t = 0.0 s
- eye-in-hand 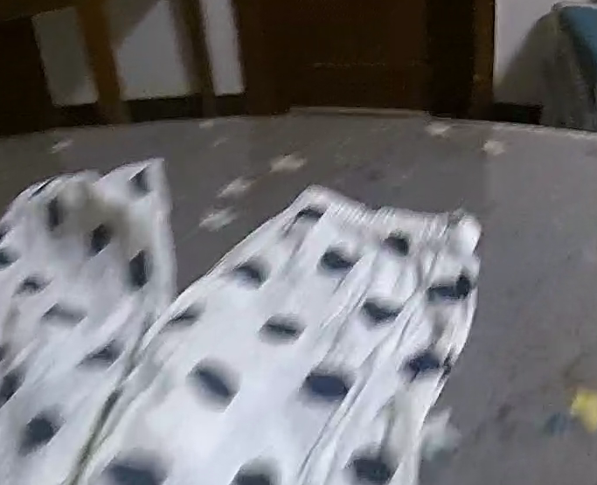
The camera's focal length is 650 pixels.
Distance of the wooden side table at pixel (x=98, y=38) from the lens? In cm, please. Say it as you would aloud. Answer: One hundred fifty-five centimetres
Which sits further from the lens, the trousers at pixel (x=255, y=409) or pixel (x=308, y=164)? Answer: Pixel (x=308, y=164)
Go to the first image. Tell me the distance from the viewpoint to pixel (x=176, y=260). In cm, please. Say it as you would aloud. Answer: Thirty-nine centimetres
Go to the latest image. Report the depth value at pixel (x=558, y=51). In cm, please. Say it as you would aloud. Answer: One hundred seventy-two centimetres
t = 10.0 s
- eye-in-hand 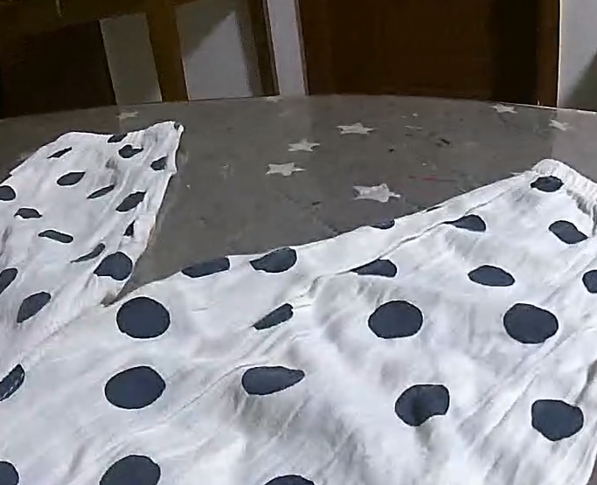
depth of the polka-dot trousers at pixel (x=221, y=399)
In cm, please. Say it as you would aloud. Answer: Twenty-one centimetres
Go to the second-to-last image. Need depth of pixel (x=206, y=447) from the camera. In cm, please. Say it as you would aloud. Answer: Twenty-three centimetres
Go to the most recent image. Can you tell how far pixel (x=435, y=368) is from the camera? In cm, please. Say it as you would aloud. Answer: Twenty-two centimetres
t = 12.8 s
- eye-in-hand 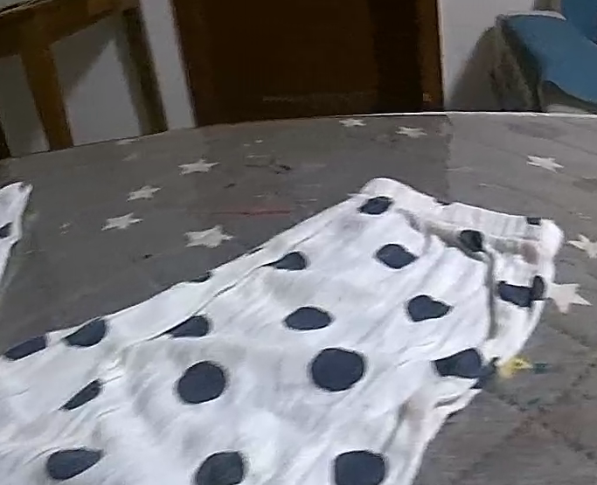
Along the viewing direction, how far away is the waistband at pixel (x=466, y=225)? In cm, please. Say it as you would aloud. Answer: Thirty-two centimetres
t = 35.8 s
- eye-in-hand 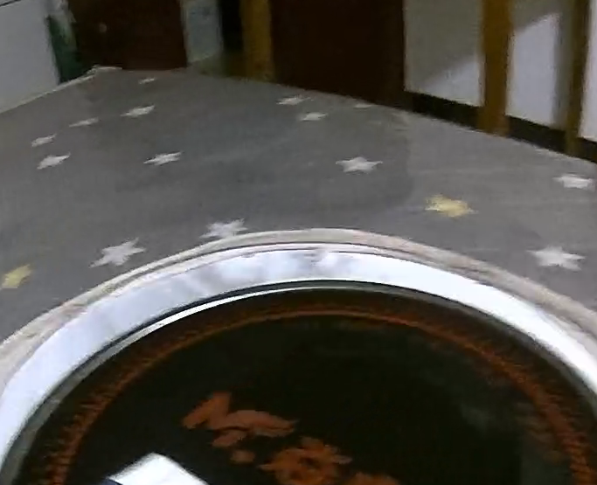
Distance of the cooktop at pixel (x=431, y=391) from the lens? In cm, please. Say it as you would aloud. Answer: Twenty-five centimetres
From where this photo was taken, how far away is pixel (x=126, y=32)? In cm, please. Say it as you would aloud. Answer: Three hundred fifty-nine centimetres
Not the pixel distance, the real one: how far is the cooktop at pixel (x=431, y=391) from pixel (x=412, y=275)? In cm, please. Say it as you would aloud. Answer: Eight centimetres
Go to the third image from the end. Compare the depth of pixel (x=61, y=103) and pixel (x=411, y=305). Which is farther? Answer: Pixel (x=61, y=103)
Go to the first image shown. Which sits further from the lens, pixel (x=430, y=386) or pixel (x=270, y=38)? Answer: Pixel (x=270, y=38)
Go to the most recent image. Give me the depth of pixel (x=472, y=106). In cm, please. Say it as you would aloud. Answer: Two hundred thirty-six centimetres
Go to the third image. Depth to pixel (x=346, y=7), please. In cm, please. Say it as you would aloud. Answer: Two hundred thirty-two centimetres
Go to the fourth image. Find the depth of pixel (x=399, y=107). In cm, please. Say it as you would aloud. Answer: Two hundred fifty-eight centimetres
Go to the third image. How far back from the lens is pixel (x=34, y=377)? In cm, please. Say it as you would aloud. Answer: Twenty-five centimetres
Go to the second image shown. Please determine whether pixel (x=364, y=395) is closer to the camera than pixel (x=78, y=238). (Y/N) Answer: Y
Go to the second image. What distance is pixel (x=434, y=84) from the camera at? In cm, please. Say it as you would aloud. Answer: Two hundred forty-four centimetres
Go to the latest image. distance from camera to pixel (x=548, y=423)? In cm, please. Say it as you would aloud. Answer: Twenty-three centimetres
